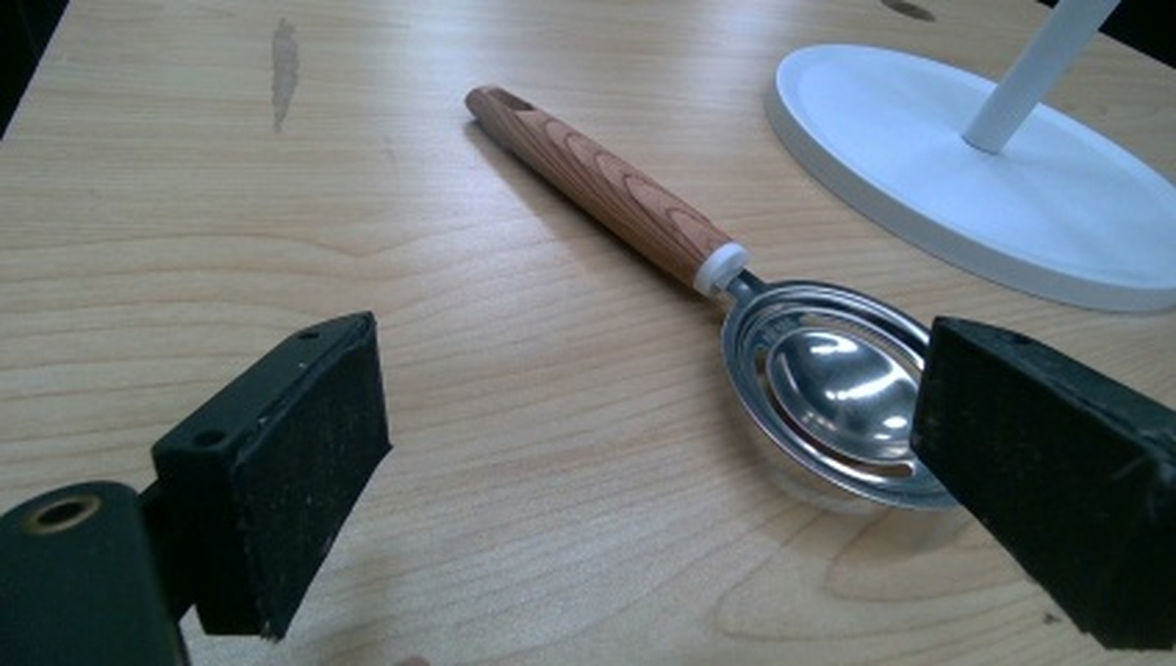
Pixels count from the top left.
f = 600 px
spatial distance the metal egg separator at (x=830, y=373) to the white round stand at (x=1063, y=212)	18.6 centimetres
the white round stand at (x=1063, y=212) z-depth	25.7 centimetres
